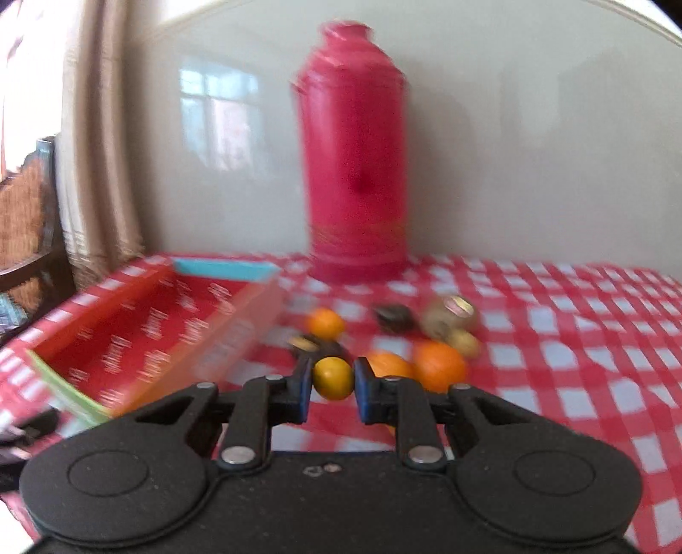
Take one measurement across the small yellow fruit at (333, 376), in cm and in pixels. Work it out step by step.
Physical span ≈ 1.7 cm
Edges: (333, 356), (333, 400)
Span in the image = 400 − 356 = 44 px
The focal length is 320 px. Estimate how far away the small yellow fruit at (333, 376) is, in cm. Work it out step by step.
Depth = focal length × physical span ÷ span in the image = 320 × 1.7 ÷ 44 = 12.4 cm
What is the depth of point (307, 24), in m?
0.413
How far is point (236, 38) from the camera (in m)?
0.450
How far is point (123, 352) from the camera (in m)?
0.287
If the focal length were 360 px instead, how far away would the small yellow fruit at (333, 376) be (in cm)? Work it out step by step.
Depth = focal length × physical span ÷ span in the image = 360 × 1.7 ÷ 44 = 13.9 cm
